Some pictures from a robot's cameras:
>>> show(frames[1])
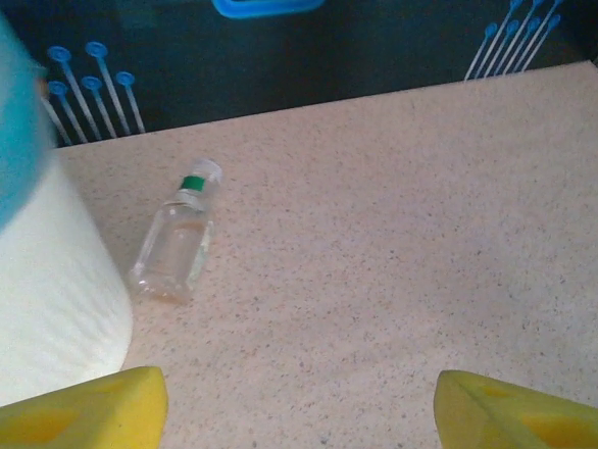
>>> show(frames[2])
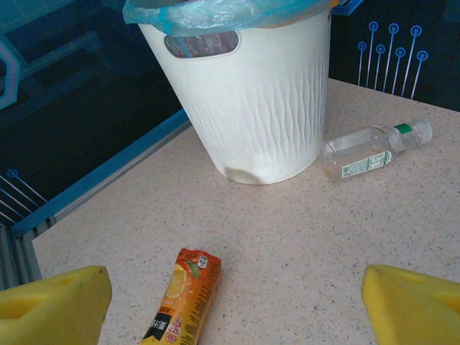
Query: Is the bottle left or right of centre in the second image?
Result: right
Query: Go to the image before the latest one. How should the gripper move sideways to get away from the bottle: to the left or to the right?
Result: right
